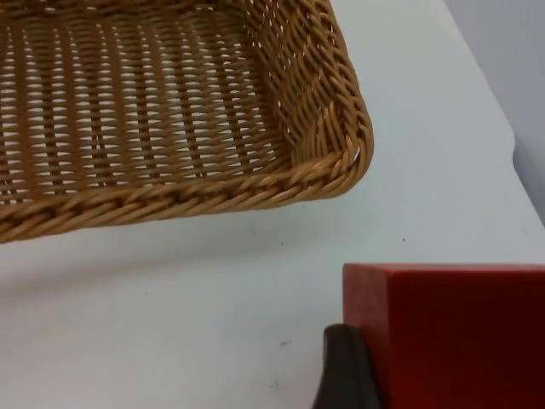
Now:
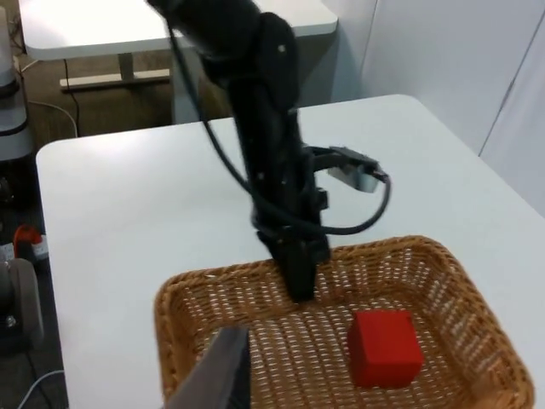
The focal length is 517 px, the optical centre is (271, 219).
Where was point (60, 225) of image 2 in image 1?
out of view
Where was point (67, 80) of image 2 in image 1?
out of view
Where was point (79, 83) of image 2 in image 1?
out of view
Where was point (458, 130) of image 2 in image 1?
out of view
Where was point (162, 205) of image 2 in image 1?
out of view
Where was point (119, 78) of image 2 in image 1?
out of view
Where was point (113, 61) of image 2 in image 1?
out of view
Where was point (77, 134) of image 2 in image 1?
out of view
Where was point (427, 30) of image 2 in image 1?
out of view
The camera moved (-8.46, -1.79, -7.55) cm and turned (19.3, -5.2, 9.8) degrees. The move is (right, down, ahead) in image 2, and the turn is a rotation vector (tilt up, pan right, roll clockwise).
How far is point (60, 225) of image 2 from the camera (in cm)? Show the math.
In image 1: out of view, so can't triangulate
Depth ≈ 67.3 cm
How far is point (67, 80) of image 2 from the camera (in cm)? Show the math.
In image 1: out of view, so can't triangulate
Depth ≈ 229.4 cm
